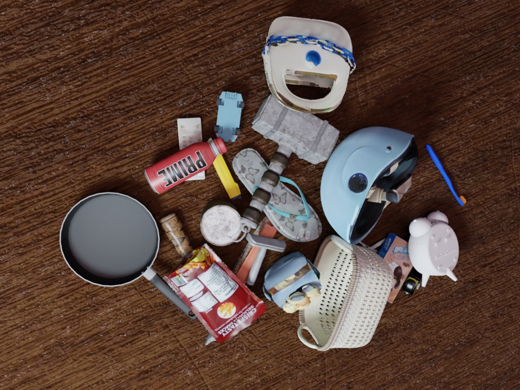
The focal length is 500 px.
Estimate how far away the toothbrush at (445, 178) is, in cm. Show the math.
Edge pixels: (425, 145), (464, 205)
True span across the line of sight ≈ 17.3 cm
Apparent span = √((464 − 425)² + (205 − 145)²) = 72 px
Distance from the camera = focal length × true span / apparent span = 500 × 17.3 / 72 = 120.1 cm
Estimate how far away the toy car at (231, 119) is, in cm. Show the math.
Edge pixels: (231, 92), (224, 141)
True span across the line of sight ≈ 11.0 cm
Apparent span = √((231 − 224)² + (141 − 92)²) = 49 px
Distance from the camera = focal length × true span / apparent span = 500 × 11.0 / 49 = 112.2 cm
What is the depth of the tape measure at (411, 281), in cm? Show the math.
Edge pixels: (418, 272), (406, 294)
True span across the line of sight ≈ 6.2 cm
Apparent span = √((418 − 406)² + (294 − 272)²) = 25 px
Distance from the camera = focal length × true span / apparent span = 500 × 6.2 / 25 = 124.0 cm
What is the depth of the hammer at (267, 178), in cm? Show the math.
Edge pixels: (271, 95), (246, 232)
True span across the line of sight ≈ 29.7 cm
Apparent span = √((271 − 246)² + (232 − 95)²) = 139 px
Distance from the camera = focal length × true span / apparent span = 500 × 29.7 / 139 = 106.8 cm
